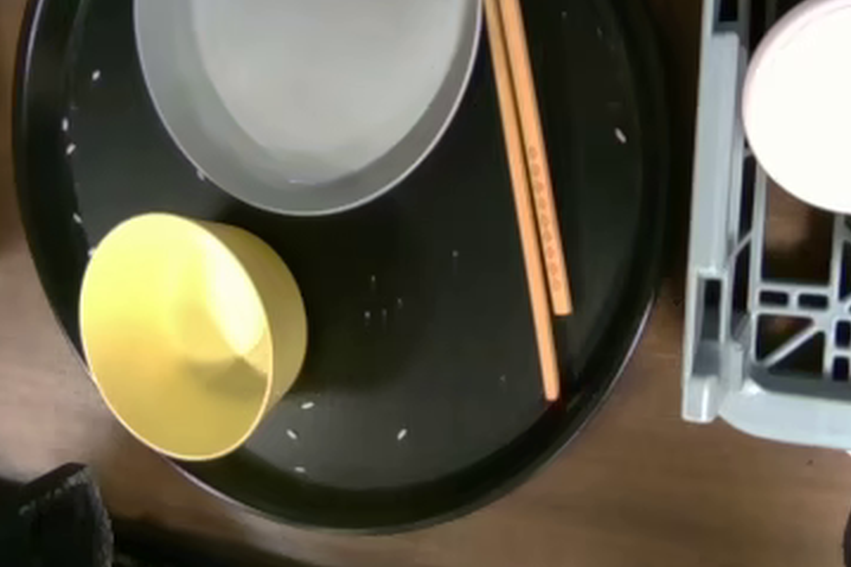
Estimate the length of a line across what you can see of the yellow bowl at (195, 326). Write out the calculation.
Real size ≈ 11.5 cm
Edges: (81, 336), (304, 336)
Size in the image = 304 − 81 = 223 px
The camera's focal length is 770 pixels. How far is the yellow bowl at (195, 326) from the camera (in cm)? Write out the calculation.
Distance from the camera = focal length × real size / size in the image = 770 × 11.5 / 223 = 39.7 cm
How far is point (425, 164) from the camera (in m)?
0.35
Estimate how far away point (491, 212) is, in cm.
34.6
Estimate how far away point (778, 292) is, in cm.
29.6
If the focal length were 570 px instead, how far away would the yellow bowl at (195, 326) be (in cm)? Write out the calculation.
Distance from the camera = focal length × real size / size in the image = 570 × 11.5 / 223 = 29.4 cm
